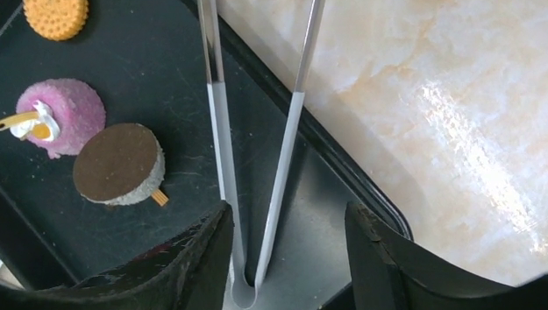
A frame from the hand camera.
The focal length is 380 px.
<question>Which object lies further away from the lens, pixel 57,19 or pixel 209,14?</question>
<answer>pixel 57,19</answer>
<question>Could you estimate how far pixel 166,183 is from the camera? Report lengths in m.</question>
<answer>0.280 metres</answer>
<question>Depth comparison between pixel 506,151 and pixel 98,75: which is farther?</question>
<answer>pixel 98,75</answer>
<question>please estimate depth for pixel 192,26
Report lengths in m.</question>
<answer>0.265 metres</answer>
<question>i need the depth for pixel 305,88
Report lengths in m.</question>
<answer>0.244 metres</answer>
